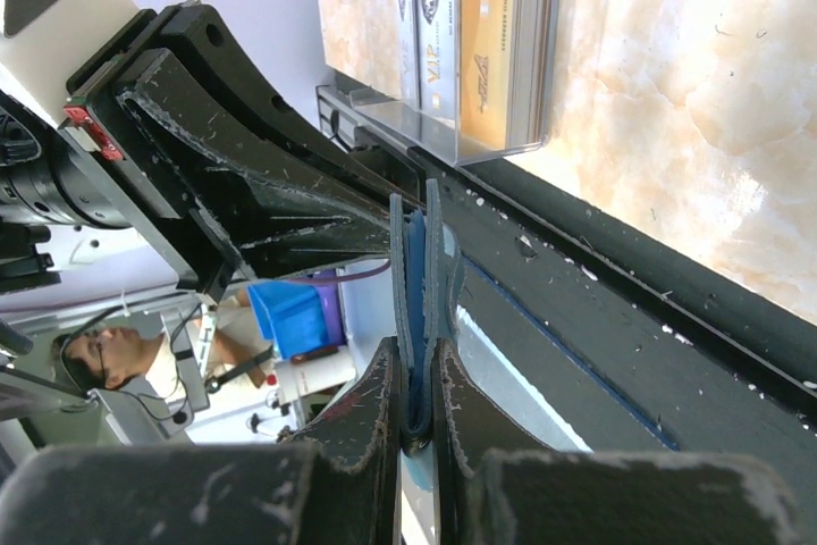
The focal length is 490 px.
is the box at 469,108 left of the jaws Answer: no
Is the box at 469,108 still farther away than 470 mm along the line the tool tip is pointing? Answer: no
